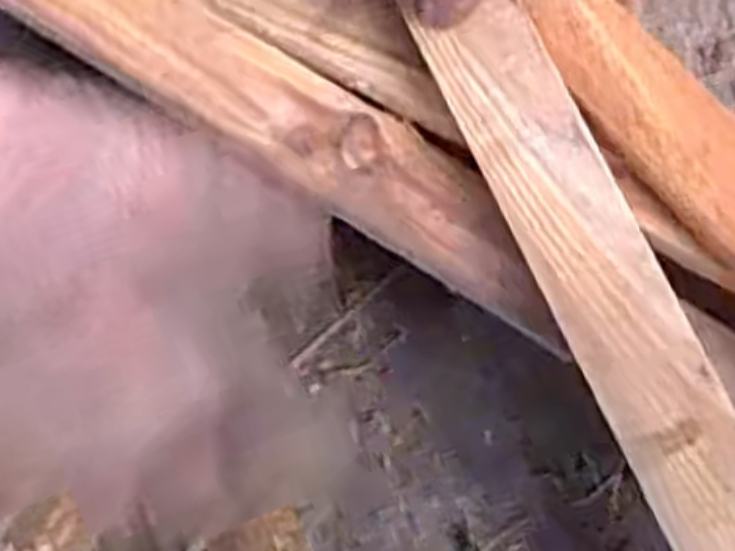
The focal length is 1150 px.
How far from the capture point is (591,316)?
41.1cm

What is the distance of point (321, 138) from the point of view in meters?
0.461

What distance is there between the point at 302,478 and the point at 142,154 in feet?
0.705

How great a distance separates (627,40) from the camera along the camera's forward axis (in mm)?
435

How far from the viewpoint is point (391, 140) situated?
0.453 meters

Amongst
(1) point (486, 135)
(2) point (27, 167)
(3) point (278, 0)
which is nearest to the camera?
(2) point (27, 167)

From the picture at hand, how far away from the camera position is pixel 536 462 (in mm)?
483

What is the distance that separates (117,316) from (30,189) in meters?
0.038

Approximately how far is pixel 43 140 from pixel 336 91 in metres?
0.170

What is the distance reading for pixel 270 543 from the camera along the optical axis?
1.631 feet

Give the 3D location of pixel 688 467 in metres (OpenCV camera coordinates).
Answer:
(0.114, 0.068, 0.400)

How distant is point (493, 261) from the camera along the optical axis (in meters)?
0.440

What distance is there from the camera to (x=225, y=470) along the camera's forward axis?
1.666 ft

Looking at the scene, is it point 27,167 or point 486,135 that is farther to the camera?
point 486,135

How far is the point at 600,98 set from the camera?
428mm

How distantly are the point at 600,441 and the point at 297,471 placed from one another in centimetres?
12.7

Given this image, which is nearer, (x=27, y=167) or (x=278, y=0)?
(x=27, y=167)

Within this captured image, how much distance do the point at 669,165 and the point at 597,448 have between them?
0.416 ft

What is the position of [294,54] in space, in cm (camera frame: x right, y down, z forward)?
(-2.7, -8.8, 46.6)

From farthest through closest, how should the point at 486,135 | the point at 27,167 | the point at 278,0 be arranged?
the point at 278,0 > the point at 486,135 > the point at 27,167

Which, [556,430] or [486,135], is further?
[556,430]

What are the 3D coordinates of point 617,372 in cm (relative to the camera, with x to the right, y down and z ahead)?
(9.0, 3.5, 40.7)

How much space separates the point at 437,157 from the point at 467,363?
0.322 ft
